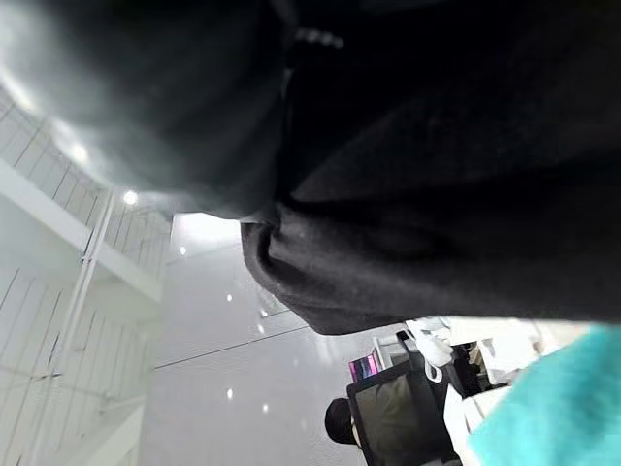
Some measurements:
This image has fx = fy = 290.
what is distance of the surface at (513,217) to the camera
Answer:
66mm
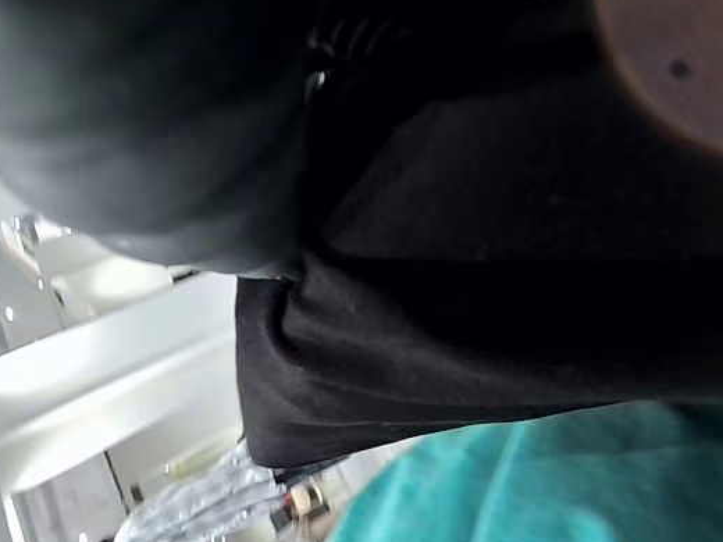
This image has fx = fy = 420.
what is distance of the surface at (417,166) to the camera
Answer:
96mm
